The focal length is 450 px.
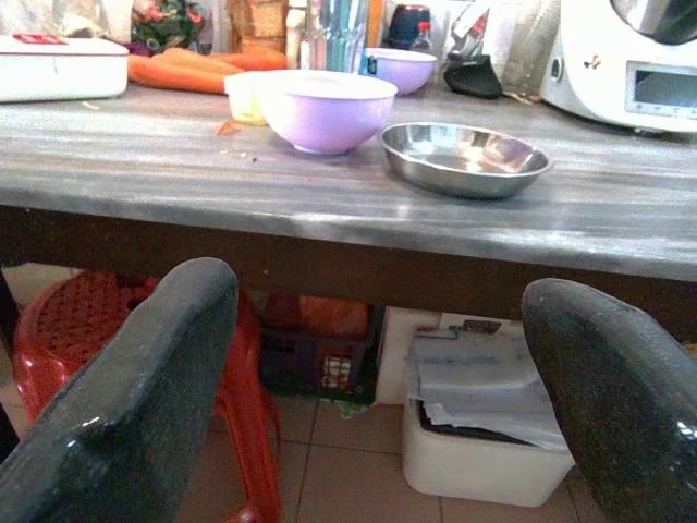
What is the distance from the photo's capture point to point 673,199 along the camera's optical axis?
394 millimetres

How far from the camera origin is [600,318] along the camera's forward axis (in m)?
0.076

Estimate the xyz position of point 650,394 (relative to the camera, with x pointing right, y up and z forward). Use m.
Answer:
(0.041, -0.018, 0.061)

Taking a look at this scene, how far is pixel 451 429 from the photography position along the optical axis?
796 mm

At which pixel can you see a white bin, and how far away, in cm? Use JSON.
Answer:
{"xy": [480, 437], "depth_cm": 79.0}

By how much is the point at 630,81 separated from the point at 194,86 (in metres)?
0.617

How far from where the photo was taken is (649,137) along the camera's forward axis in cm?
60.9

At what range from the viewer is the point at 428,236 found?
12.13 inches

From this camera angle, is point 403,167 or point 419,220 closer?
point 419,220

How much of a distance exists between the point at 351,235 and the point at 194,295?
0.239 meters

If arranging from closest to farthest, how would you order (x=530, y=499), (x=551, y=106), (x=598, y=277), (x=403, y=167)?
(x=598, y=277)
(x=403, y=167)
(x=551, y=106)
(x=530, y=499)

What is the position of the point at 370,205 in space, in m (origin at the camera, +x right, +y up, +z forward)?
(0.014, 0.043, 0.335)

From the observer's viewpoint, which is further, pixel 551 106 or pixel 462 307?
pixel 551 106

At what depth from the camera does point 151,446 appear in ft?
0.201

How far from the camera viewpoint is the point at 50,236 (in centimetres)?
33.6

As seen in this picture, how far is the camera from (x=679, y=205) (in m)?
0.384

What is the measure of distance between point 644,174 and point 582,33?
310mm

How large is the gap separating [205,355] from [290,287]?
10.68 inches
